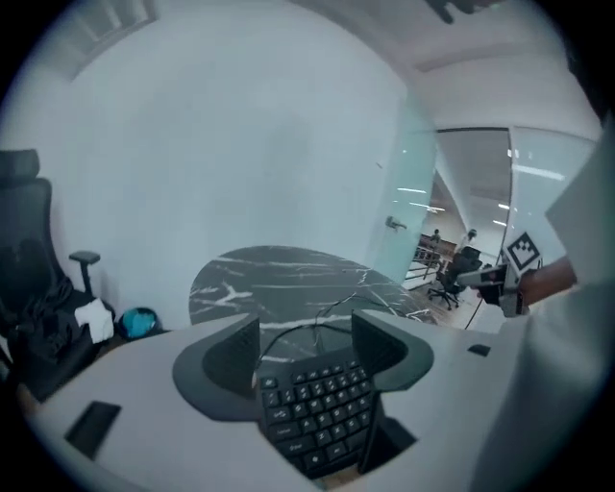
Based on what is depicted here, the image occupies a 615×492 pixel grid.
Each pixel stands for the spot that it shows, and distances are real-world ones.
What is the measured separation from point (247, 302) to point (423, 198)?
1.802 meters

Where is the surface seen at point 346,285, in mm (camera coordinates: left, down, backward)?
(-144, 154, -508)

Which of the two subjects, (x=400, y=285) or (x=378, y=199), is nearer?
(x=400, y=285)

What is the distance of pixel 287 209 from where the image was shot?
0.777 metres

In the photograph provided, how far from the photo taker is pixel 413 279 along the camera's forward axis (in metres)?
2.732

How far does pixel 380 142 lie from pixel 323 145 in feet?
1.746

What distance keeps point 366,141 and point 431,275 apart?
13.365ft

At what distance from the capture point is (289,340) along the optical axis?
0.787ft

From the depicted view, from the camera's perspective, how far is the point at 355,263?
80.2 centimetres

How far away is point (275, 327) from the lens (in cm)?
26.4

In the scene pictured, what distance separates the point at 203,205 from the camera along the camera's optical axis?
57.9 cm

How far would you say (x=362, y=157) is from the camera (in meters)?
0.888

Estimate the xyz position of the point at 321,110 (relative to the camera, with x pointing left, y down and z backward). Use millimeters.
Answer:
(-85, -785, -669)

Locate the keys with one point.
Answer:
[317,409]

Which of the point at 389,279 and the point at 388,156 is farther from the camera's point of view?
the point at 388,156

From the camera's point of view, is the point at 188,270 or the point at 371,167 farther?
the point at 371,167

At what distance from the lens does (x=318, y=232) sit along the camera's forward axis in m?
0.896

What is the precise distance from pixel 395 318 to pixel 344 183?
947mm
